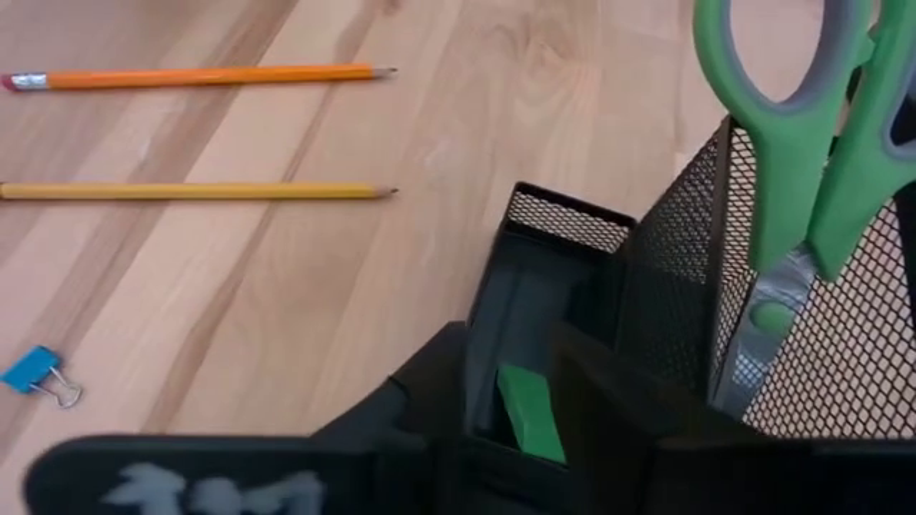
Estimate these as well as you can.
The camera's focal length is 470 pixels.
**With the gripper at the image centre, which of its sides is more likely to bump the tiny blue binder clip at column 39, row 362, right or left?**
left

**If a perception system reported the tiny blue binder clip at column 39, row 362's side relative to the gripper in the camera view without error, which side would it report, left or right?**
left

